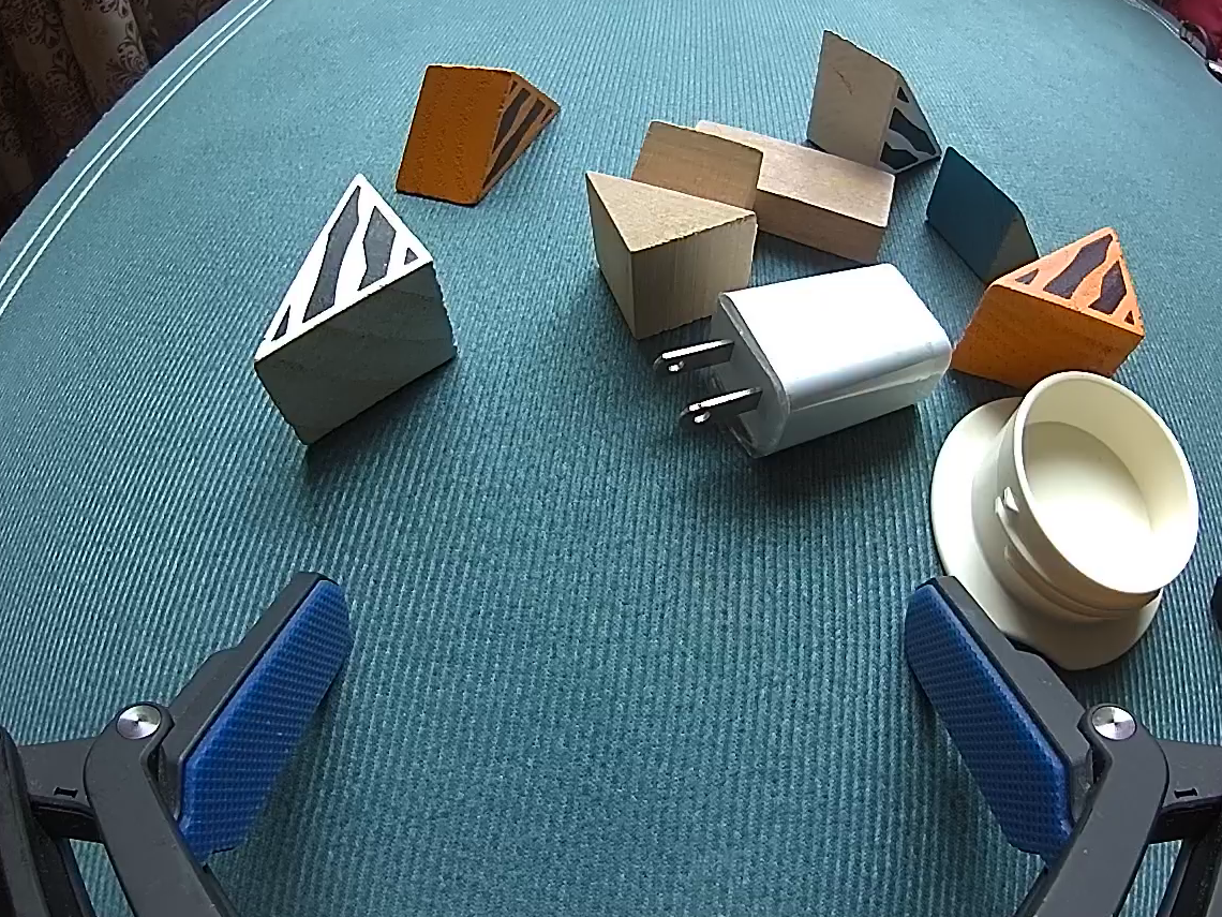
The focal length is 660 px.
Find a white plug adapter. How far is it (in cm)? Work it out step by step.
Location: (828, 352)
Edges: (778, 282), (831, 434)
Span in pixels = sqrt((831 - 778)**2 + (434 - 282)**2) = 161 px
True span ~ 3.1 cm
Depth = focal length * true span / span in pixels = 660 * 3.1 / 161 = 12.7 cm
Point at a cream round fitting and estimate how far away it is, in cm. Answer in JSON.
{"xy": [1069, 513], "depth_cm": 11.2}
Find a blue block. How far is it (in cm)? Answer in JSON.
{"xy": [978, 212], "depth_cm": 15.6}
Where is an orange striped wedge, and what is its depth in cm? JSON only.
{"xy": [1053, 309], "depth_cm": 12.0}
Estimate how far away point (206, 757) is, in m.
0.061
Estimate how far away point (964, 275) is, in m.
0.164
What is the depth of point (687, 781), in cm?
9.3
